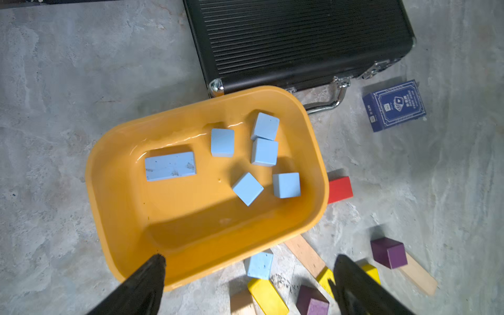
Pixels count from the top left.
| the yellow tray width estimate (m) | 0.165 |
| longest side of the blue block at <174, 165> (m) | 0.061 |
| the light blue cube at <286, 182> depth value (m) | 0.237 |
